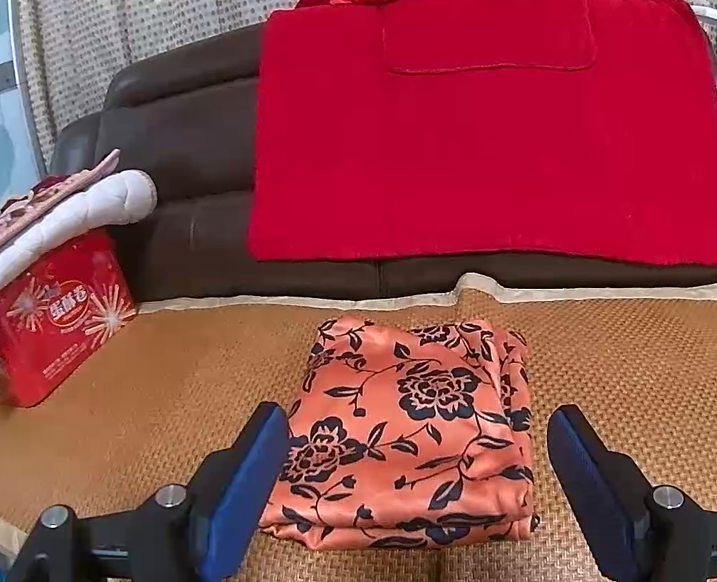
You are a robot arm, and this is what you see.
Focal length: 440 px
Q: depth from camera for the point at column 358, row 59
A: 711 mm
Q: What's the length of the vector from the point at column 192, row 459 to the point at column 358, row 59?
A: 682 mm
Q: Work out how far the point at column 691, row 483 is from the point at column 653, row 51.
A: 709 mm
